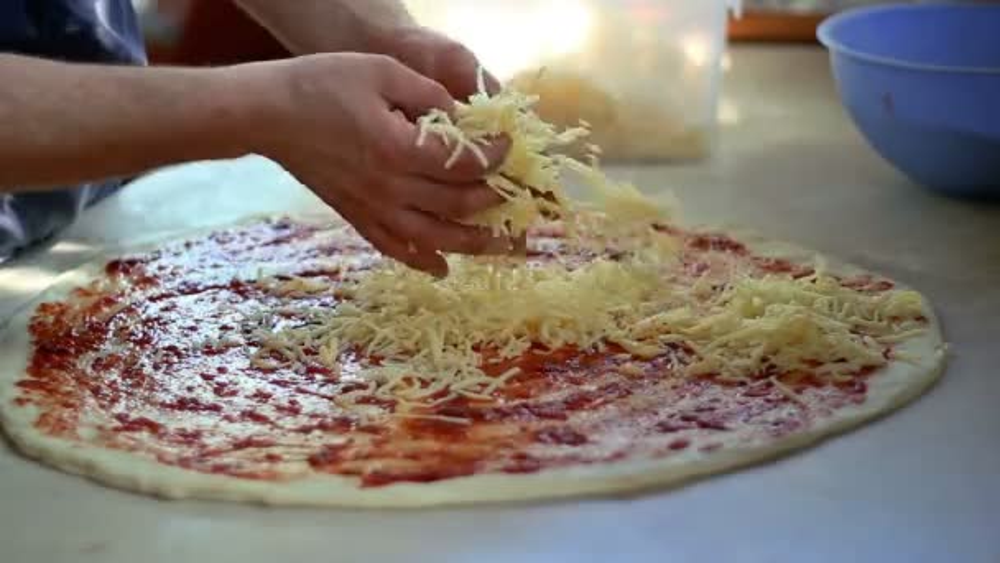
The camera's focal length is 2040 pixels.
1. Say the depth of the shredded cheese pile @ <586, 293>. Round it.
About 115 cm
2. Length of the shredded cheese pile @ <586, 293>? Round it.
About 36 cm
